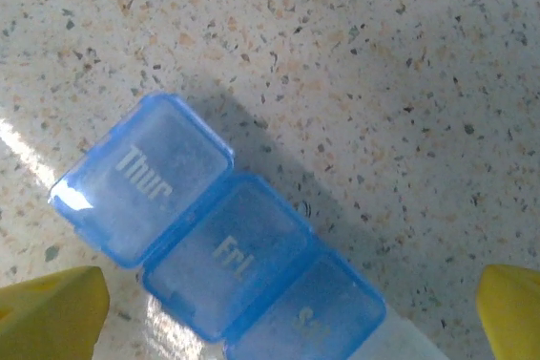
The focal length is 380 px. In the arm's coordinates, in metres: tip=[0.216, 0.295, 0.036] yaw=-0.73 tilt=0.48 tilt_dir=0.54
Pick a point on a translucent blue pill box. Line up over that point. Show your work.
Translucent blue pill box: pixel (237, 266)
Where the gripper would land: (285, 273)
Error right in the picture ~ -0.013 m
Error up in the picture ~ 0.003 m
Picture right, in the arm's axes = (cos(yaw), sin(yaw)) = (cos(-0.73), sin(-0.73)) = (0.745, -0.667)
Picture up, in the arm's axes = (-sin(yaw), cos(yaw)) = (0.667, 0.745)
Move = error right * picture right + error up * picture up = -0.013 * (0.745, -0.667) + 0.003 * (0.667, 0.745) = (-0.008, 0.011) m
Goal = tip + move = (0.216, 0.295) + (-0.008, 0.011) = (0.208, 0.306) m
Length of the move = sqrt((-0.008)**2 + 0.011**2) = 0.014 m
Lined up already (within 0.02 m)? 0.014 < 0.02, so yes
